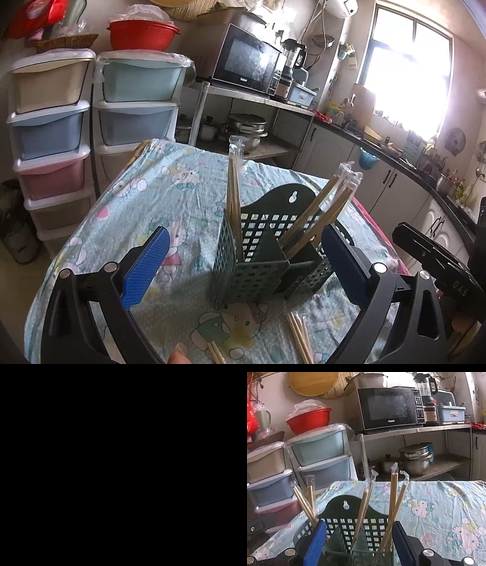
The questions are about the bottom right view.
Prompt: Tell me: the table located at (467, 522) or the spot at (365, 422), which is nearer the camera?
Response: The table located at (467, 522).

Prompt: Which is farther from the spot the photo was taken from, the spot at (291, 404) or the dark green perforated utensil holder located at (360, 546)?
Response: The spot at (291, 404).

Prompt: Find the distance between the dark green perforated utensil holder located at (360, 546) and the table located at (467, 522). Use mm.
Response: ~301 mm.

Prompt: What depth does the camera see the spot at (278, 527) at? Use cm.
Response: ~75.2 cm.

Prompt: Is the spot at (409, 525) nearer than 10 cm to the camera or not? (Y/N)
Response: N.

